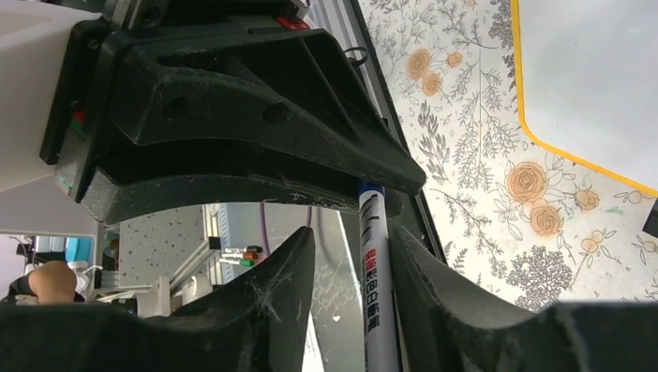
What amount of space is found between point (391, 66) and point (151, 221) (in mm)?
2055

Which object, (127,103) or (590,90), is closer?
(127,103)

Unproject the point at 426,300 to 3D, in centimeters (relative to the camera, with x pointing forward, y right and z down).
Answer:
(7.9, 1.9, 2.3)

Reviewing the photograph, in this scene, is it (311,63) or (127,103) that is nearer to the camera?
(127,103)

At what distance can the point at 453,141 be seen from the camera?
45.1 centimetres

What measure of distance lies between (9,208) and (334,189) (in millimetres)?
2335

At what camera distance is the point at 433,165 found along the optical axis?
468 millimetres

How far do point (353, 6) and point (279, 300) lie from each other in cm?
64.6

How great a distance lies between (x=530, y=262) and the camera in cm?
36.2

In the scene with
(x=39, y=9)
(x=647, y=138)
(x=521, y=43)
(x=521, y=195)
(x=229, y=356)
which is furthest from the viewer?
(x=521, y=195)

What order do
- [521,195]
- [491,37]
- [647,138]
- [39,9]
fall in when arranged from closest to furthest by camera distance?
[39,9], [647,138], [521,195], [491,37]

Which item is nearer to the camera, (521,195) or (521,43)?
(521,43)

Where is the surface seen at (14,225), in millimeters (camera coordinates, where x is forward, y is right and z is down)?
(1973, -1470, 184)

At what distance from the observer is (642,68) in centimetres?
23.6

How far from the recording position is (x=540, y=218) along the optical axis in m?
0.361

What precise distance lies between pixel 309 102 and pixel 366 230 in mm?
54

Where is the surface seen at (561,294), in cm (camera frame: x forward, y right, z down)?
(33.7, 20.1, 9.4)

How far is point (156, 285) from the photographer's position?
105.2cm

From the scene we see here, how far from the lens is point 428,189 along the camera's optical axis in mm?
469

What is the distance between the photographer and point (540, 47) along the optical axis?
28.4cm

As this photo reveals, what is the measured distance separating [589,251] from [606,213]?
3.5cm

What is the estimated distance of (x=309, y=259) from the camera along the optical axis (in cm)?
11.7

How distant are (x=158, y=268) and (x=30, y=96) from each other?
2.288 m
